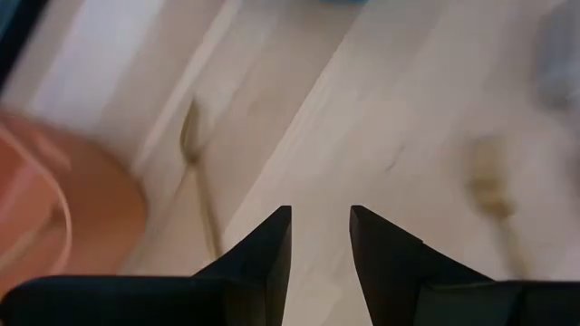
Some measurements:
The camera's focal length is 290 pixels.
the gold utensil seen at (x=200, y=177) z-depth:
22.3cm
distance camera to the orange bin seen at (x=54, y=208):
24.4cm
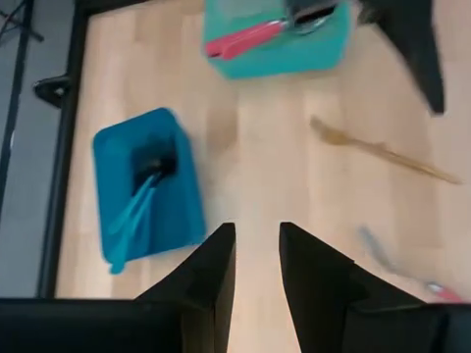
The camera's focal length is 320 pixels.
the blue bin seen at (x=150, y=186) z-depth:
44.1cm
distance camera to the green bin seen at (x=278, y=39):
40.9cm
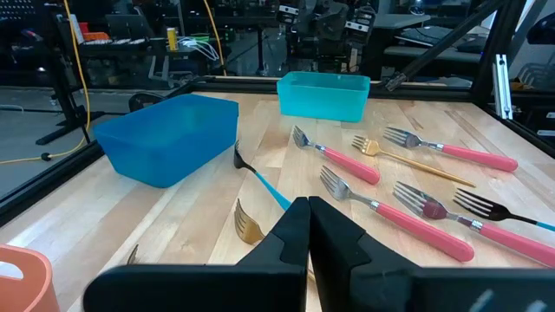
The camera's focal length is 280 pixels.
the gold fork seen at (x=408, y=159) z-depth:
42.7cm
